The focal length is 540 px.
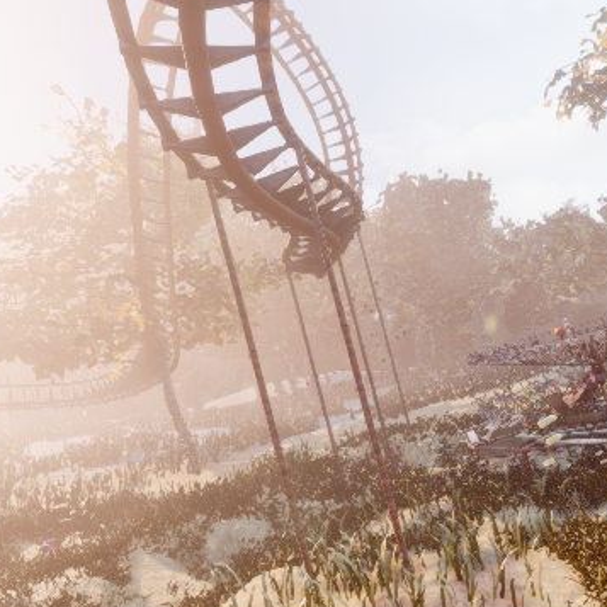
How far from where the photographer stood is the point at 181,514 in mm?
19498

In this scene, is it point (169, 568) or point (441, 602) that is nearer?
point (441, 602)

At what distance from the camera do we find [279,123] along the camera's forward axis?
10.7 meters

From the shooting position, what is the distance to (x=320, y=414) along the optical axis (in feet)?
189

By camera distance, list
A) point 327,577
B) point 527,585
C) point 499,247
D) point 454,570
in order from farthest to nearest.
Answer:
point 499,247 → point 327,577 → point 454,570 → point 527,585

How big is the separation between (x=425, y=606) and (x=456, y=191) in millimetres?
71894

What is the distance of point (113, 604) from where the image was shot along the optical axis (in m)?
14.7

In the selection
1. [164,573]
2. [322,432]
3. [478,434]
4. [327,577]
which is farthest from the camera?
[322,432]

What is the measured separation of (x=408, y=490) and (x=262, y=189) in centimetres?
990

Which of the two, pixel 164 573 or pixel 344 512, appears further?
pixel 344 512

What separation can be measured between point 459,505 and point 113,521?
1540cm

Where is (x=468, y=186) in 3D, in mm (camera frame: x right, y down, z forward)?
(23780, -16370, 76008)

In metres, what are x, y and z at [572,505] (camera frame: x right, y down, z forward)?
(7.38, 5.55, 13.51)

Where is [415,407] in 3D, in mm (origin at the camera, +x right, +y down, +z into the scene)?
(8598, 7864, 39442)

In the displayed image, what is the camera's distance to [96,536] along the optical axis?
21.9 m

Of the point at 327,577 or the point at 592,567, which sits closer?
the point at 592,567

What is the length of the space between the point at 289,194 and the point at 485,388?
1165 inches

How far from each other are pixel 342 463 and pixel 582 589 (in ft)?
51.2

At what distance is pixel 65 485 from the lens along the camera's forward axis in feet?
105

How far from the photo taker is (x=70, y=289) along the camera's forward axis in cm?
3095

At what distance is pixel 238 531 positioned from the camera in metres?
18.2

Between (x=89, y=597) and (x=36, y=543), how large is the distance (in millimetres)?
8101

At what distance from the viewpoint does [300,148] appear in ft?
39.1
